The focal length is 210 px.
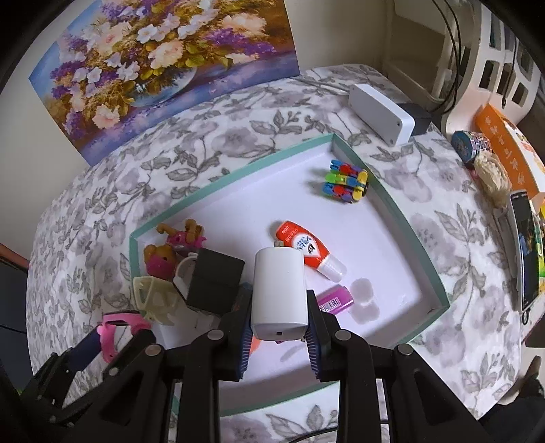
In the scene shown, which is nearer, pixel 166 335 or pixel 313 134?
pixel 166 335

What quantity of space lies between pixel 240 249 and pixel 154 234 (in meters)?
0.126

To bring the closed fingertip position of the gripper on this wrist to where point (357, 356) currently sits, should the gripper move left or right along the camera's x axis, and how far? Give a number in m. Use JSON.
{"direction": "right", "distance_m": 0.028}

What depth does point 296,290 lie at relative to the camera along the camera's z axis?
9.8cm

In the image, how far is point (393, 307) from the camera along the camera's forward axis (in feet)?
0.560

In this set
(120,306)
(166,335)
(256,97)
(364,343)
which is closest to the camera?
(364,343)

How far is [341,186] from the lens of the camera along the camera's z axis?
0.197 m

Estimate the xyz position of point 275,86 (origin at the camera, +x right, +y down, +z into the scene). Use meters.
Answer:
(-0.002, -0.302, 0.331)

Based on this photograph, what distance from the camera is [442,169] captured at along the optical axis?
0.213 m

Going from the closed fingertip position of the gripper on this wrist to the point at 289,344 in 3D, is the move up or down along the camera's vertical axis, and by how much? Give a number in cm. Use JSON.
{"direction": "down", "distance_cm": 6.0}

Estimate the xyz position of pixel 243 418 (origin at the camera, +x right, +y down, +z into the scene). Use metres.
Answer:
(-0.033, 0.182, 0.154)

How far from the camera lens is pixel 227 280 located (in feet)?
0.541

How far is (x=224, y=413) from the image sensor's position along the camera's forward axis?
0.459ft

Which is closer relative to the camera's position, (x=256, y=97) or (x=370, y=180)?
(x=370, y=180)

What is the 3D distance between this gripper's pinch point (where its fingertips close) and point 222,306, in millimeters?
53

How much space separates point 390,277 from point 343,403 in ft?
0.540

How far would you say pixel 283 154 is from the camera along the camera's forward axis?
22.6cm

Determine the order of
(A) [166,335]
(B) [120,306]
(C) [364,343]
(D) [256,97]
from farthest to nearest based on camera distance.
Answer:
(D) [256,97], (B) [120,306], (A) [166,335], (C) [364,343]

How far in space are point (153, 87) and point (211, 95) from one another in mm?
130

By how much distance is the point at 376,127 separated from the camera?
24.1 cm

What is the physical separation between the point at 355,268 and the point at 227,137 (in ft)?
0.851

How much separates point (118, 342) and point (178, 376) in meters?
0.129

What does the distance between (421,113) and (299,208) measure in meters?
0.241

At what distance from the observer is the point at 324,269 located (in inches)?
7.14

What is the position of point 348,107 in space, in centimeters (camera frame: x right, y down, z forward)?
(11.8, -21.3, 27.5)

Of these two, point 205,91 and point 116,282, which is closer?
point 116,282

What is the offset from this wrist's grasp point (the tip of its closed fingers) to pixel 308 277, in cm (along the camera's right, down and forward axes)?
(2.9, -0.1, 6.7)
